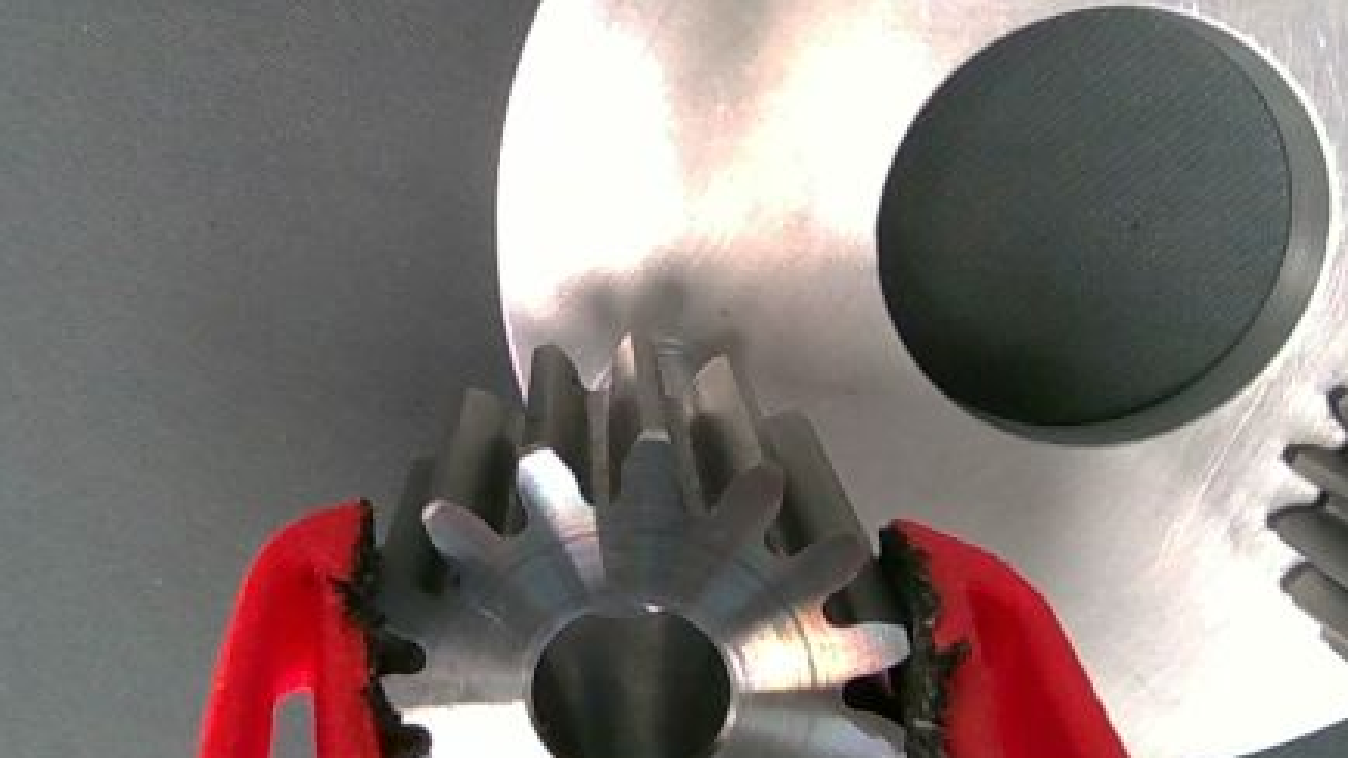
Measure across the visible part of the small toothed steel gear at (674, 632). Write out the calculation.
Real size ≈ 3.5 cm
Edges: (416, 642), (897, 624)
Size in the image = sqrt((897 - 416)^2 + (642 - 624)^2) = 481 px
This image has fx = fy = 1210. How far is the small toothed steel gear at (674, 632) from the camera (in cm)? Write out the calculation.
Depth = focal length * real size / size in the image = 1210 * 3.5 / 481 = 8.8 cm
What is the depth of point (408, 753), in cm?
8.6
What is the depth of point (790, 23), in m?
0.130
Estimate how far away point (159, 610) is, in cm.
15.5
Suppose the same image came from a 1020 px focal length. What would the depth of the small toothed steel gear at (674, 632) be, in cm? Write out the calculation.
Depth = focal length * real size / size in the image = 1020 * 3.5 / 481 = 7.4 cm
